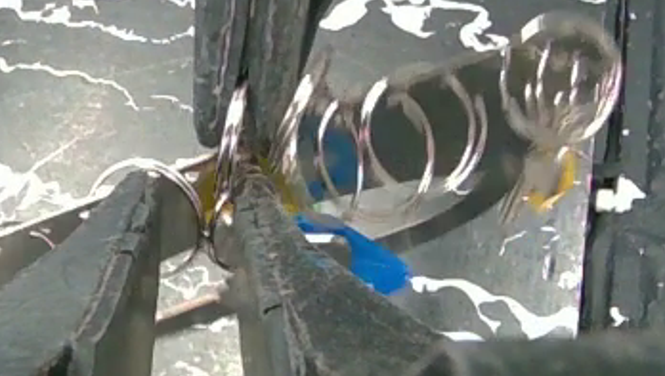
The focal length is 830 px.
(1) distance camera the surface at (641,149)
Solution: 34.0 centimetres
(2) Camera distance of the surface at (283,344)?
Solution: 8.6 centimetres
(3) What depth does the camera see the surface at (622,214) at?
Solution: 33.2 centimetres
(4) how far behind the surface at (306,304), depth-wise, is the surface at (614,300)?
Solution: 23.3 centimetres
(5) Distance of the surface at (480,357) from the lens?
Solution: 3.7 centimetres
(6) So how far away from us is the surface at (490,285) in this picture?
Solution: 32.3 centimetres
